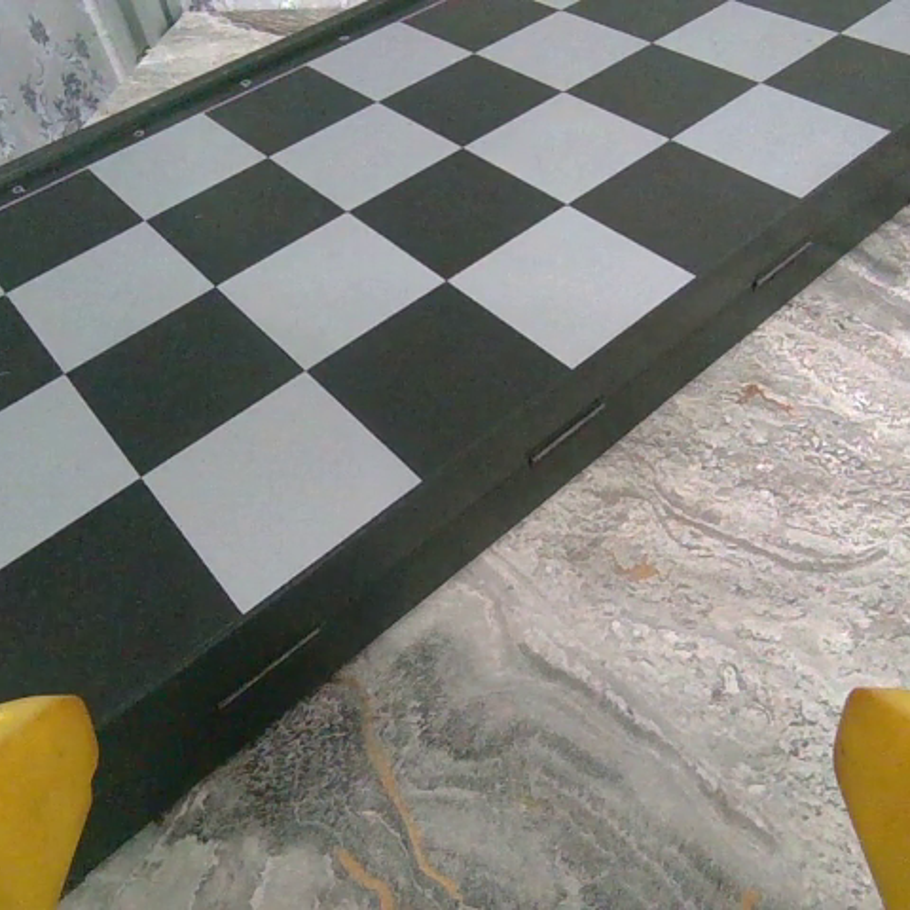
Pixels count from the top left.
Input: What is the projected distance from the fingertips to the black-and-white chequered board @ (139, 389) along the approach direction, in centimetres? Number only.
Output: 8
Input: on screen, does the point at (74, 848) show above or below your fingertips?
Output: below
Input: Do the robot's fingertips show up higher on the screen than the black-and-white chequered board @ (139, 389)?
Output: no
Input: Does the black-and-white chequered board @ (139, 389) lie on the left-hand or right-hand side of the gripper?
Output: left
